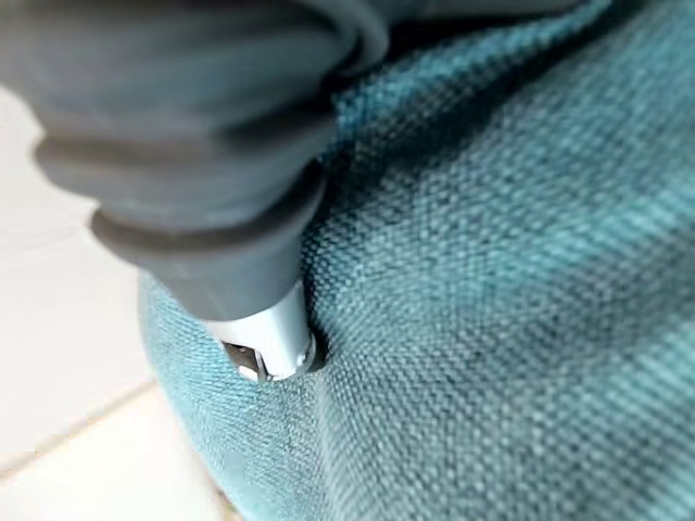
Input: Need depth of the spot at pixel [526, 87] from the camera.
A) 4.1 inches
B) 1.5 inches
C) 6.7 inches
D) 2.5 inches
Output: D) 2.5 inches
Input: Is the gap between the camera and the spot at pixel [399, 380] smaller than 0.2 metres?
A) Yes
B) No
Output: A) Yes
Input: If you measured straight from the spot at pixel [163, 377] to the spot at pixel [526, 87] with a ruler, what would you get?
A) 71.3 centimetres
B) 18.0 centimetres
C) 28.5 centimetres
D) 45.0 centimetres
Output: B) 18.0 centimetres
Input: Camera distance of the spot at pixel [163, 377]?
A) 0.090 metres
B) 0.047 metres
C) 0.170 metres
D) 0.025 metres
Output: C) 0.170 metres
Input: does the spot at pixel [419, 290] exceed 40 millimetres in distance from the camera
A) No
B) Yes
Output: B) Yes
